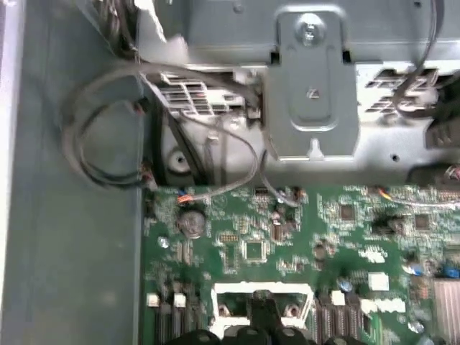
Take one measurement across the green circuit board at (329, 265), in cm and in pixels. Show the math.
Real span ≈ 23.2 cm
Edges: (142, 265), (439, 265)
Span in pixels = 439 - 142 = 297 px
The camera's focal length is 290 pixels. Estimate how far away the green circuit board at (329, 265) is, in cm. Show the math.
Distance = focal length * real span / span in pixels = 290 * 23.2 / 297 = 22.7 cm
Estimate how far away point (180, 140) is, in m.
0.246
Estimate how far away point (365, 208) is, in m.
0.225
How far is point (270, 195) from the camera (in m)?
0.228
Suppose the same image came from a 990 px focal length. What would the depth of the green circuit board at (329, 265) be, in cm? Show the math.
Distance = focal length * real span / span in pixels = 990 * 23.2 / 297 = 77.3 cm
